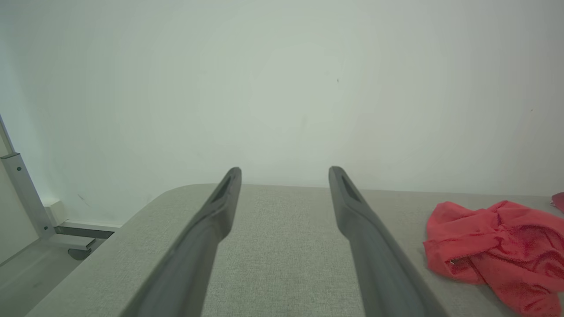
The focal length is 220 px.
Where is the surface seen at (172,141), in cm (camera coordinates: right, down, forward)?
(-33.8, -8.0, 65.8)

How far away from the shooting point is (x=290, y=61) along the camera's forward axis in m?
0.564

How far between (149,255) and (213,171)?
390 millimetres

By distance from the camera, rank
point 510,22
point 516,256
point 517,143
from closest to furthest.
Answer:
point 516,256
point 510,22
point 517,143

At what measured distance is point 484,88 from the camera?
21.71 inches

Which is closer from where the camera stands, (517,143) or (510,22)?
(510,22)

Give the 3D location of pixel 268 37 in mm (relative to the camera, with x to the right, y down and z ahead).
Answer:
(-34, -336, 549)

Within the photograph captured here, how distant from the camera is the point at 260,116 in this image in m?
0.615

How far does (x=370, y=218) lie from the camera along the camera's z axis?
3.02 inches

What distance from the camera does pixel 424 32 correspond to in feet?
1.706

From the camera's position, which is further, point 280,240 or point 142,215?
point 142,215

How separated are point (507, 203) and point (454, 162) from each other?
1.223 ft

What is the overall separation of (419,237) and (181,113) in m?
0.652

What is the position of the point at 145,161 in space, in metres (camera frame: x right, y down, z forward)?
(-0.442, -0.016, 0.687)

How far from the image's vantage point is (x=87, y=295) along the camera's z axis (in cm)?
25.3

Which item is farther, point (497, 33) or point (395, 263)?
point (497, 33)

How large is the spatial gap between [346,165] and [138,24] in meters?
0.702

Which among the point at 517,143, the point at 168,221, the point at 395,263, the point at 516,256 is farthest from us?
the point at 517,143

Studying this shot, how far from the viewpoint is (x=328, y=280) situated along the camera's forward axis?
0.266 metres

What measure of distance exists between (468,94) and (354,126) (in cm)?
31.8

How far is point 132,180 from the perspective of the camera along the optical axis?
2.338 feet

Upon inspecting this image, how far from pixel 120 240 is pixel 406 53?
75.0cm

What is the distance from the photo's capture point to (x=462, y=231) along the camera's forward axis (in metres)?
0.267
